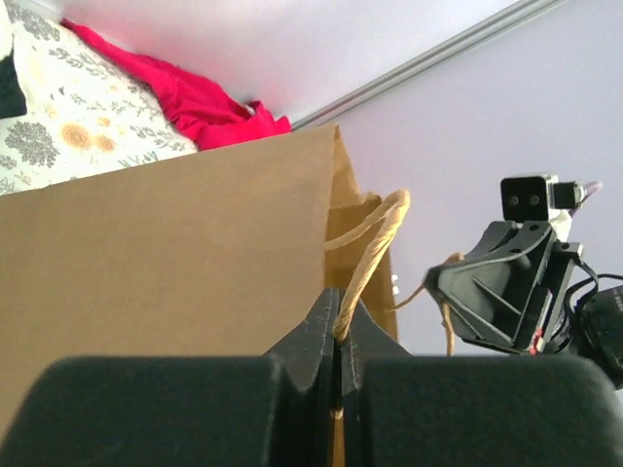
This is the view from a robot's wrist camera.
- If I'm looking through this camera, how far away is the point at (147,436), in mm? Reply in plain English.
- From the viewpoint of this photo, the point at (147,436) is 31 millimetres away.
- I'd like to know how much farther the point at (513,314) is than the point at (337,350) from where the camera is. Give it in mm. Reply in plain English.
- The depth gap between the point at (337,350) and the farther point at (513,314) is 188 millimetres.
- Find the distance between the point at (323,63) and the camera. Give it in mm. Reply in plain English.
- The scene depth at the point at (323,63) is 891 millimetres.
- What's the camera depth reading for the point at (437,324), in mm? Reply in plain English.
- In camera coordinates, the point at (437,324) has a depth of 867 millimetres.
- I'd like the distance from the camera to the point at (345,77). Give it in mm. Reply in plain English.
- The point at (345,77) is at a depth of 951 millimetres.
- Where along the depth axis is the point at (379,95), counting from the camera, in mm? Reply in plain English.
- The point at (379,95) appears at a camera distance of 999 millimetres.
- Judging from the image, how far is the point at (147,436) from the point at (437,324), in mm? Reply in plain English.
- The real-world distance between the point at (147,436) and the point at (437,324) is approximately 900 millimetres.
